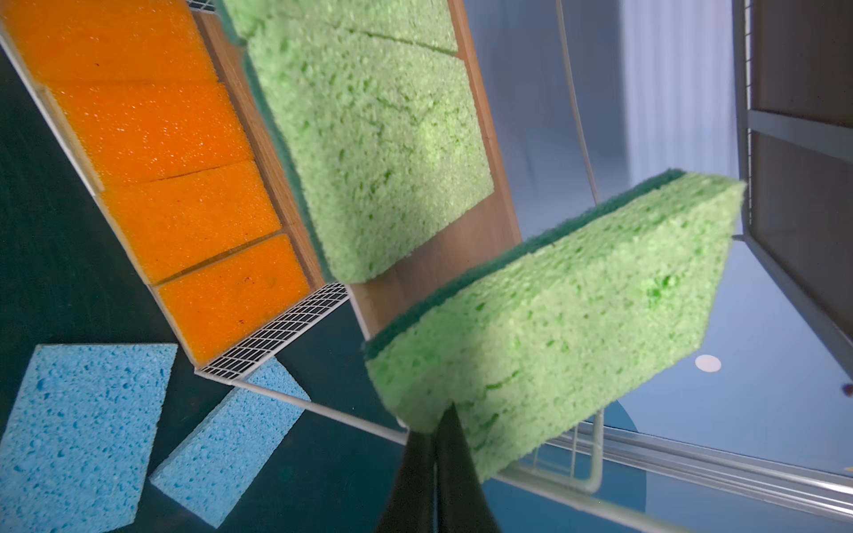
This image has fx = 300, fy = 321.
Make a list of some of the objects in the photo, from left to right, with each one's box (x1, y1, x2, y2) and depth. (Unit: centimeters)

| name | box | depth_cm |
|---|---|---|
| wooden board | [0, 15, 325, 346] | 29.1 |
| orange sponge | [53, 83, 253, 189] | 22.6 |
| orange sponge | [100, 161, 281, 283] | 24.1 |
| blue sponge | [150, 358, 310, 527] | 26.5 |
| orange sponge | [156, 235, 309, 367] | 25.9 |
| white wire rack | [196, 283, 349, 380] | 25.8 |

